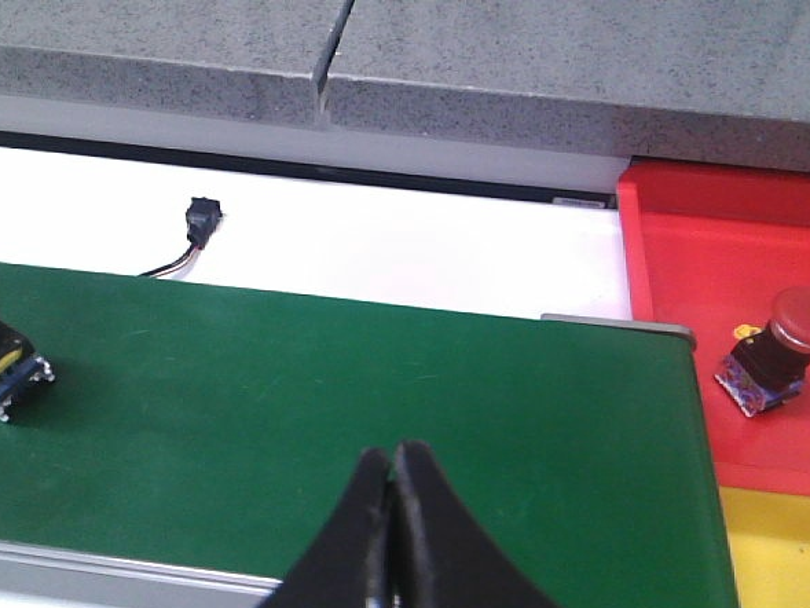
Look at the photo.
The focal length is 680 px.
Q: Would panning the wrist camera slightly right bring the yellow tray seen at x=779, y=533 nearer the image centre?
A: yes
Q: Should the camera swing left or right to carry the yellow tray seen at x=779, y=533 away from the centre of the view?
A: left
